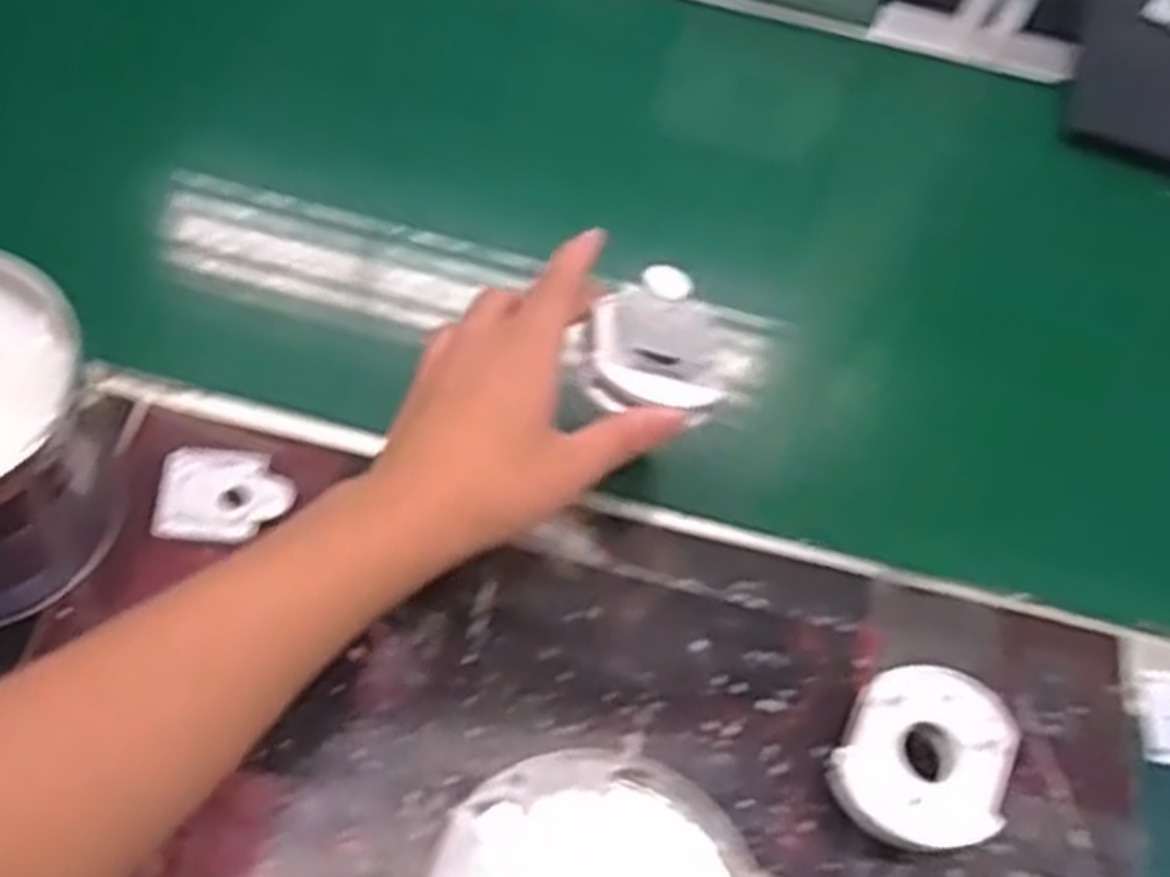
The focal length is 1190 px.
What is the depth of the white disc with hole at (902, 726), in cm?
49.5
